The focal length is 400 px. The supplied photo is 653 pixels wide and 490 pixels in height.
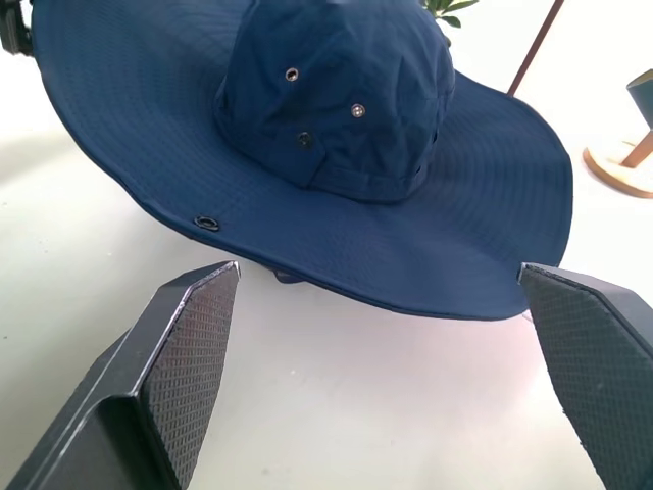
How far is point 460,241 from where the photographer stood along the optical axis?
0.192 metres

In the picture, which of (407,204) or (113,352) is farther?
(407,204)

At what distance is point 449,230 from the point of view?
0.652 feet

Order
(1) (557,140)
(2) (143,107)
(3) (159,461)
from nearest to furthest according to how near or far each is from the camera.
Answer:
(3) (159,461) < (2) (143,107) < (1) (557,140)

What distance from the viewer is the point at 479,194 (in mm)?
216

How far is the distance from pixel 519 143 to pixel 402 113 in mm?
91

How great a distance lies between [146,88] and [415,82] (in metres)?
0.117

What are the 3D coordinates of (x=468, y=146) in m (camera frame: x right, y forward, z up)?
(0.087, 0.237, 0.058)

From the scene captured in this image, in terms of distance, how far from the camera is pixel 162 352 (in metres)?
0.063

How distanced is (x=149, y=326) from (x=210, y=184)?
0.304 feet

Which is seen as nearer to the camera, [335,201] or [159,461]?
[159,461]

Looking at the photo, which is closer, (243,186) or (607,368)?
(607,368)

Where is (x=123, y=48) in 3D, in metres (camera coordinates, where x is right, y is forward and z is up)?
(-0.083, 0.167, 0.082)

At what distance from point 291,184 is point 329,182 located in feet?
0.061

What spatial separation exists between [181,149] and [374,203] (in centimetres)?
9.4

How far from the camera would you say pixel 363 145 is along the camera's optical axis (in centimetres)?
18.8

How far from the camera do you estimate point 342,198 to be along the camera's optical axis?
194mm

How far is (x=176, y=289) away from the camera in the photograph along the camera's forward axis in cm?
7.7

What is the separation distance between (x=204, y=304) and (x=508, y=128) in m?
0.226

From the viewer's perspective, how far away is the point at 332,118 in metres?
0.180

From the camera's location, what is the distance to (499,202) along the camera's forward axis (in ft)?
0.690

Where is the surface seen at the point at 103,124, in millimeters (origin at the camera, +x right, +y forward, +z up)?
(-76, 139, 42)

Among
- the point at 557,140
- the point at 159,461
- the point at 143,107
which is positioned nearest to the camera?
the point at 159,461
